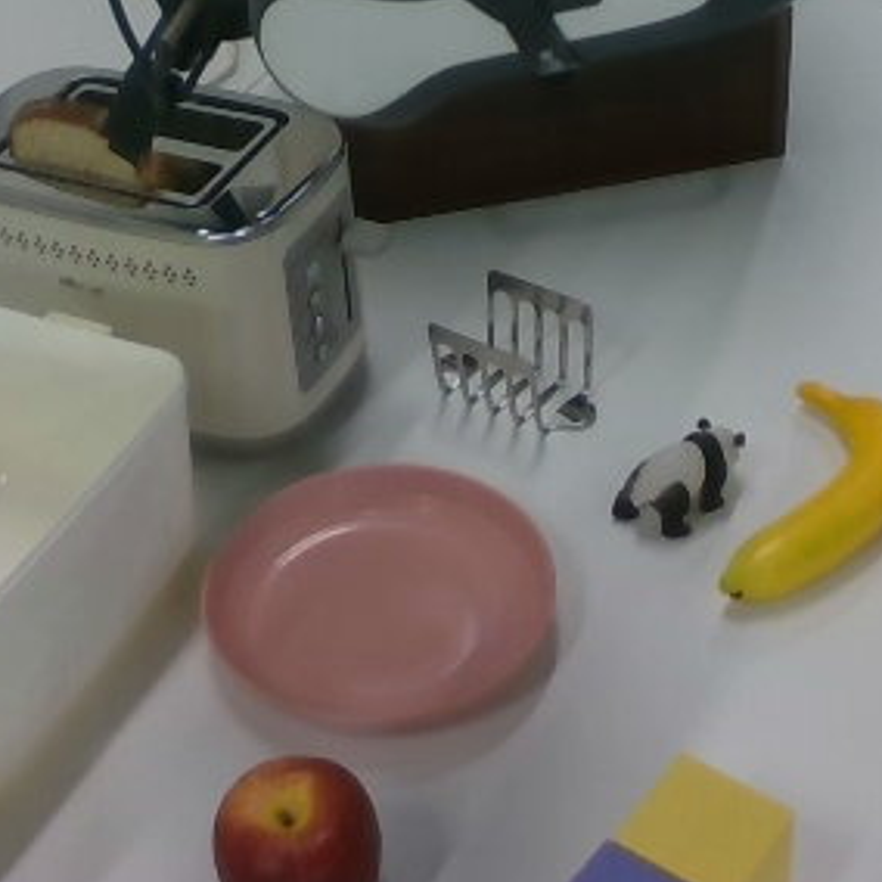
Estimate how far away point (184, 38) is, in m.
1.003
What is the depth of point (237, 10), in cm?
97.8
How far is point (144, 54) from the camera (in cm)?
103.5
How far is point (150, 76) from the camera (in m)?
0.993
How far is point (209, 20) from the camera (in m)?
0.986
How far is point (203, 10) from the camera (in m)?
0.982
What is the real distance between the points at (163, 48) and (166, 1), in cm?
3.1
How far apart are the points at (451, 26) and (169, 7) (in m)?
0.256
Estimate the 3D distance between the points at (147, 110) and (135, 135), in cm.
2.7
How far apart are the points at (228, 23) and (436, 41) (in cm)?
22.6
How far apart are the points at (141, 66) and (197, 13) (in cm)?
4.1
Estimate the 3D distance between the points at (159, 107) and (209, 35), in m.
0.046
